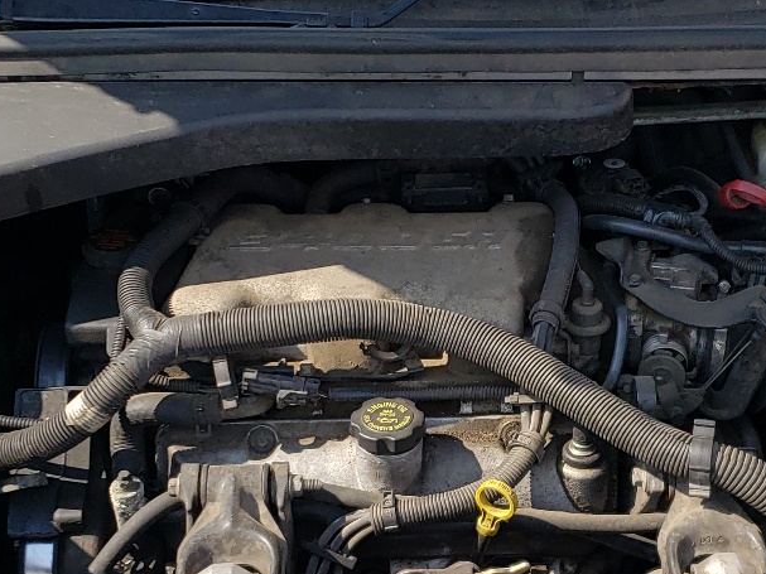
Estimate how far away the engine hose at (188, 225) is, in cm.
121.3
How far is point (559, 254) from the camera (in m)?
1.18
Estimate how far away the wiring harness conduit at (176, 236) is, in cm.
121.3
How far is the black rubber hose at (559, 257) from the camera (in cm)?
120.0
